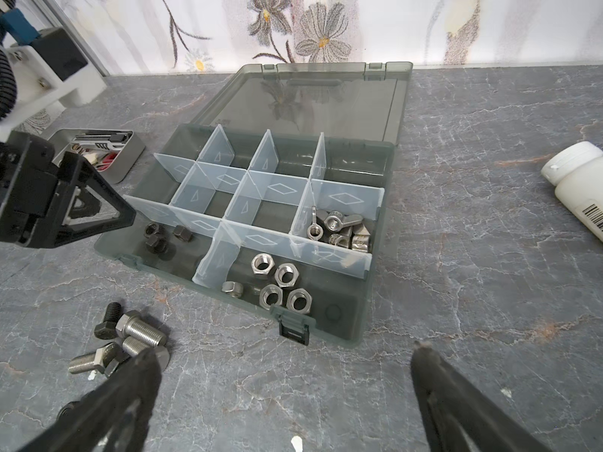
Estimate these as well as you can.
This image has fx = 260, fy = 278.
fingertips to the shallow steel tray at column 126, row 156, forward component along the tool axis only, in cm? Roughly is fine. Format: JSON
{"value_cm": 35}
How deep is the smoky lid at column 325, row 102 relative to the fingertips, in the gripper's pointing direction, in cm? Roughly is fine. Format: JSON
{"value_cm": 38}
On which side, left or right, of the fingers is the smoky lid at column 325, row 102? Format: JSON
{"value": "right"}
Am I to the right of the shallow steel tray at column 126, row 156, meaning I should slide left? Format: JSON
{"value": true}
